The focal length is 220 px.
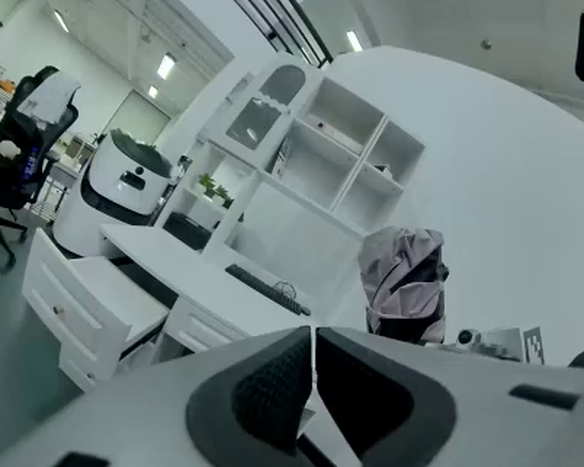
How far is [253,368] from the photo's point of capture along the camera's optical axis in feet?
0.227

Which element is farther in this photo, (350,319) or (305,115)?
(305,115)

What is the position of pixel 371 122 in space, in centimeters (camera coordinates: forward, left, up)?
(111.9, -44.9, 63.4)

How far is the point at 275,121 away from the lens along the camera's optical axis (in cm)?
99.4

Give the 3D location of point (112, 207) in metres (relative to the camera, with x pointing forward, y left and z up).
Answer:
(1.180, 1.136, 0.152)

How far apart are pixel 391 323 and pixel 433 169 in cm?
123.8

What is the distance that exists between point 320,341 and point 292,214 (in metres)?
1.745

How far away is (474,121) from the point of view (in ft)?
3.458

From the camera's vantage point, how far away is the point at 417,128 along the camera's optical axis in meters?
1.283

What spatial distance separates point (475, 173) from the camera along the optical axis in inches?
36.59

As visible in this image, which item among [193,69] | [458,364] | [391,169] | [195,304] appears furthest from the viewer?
[193,69]

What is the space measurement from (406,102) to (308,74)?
0.994m

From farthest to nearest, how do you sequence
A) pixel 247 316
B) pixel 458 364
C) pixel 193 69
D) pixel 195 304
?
1. pixel 193 69
2. pixel 247 316
3. pixel 195 304
4. pixel 458 364

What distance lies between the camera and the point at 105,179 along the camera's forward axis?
43.46 inches

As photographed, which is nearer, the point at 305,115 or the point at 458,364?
the point at 458,364

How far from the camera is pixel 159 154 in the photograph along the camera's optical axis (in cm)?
130.1

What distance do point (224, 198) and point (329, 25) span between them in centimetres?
402.4

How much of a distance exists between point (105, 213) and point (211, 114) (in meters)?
1.448

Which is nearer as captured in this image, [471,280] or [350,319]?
[471,280]

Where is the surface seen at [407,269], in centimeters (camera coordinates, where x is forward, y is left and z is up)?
(18.6, -10.6, -3.5)

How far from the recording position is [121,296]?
0.590 meters

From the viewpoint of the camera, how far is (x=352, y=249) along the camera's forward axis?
4.488 ft

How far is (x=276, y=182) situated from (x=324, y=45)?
3.081 m
